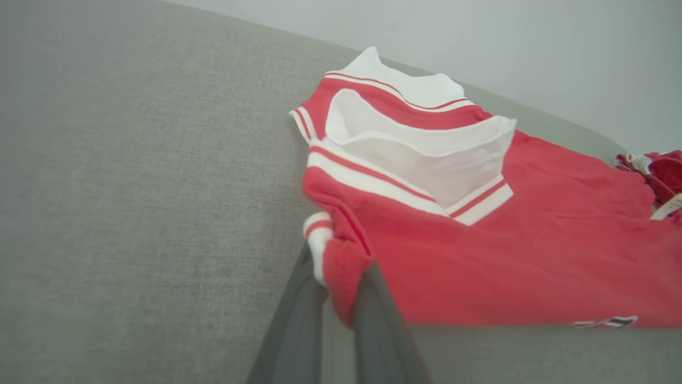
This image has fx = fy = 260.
Input: Depth of the surface at (x=529, y=77) minus depth of the surface at (x=96, y=128)?
Output: 42.0 cm
Input: Of the surface at (x=267, y=302) and the surface at (x=595, y=257), which lies nearer to the camera?
Output: the surface at (x=267, y=302)
Input: What distance separates the surface at (x=104, y=336) from the camera?
Output: 9.5 cm
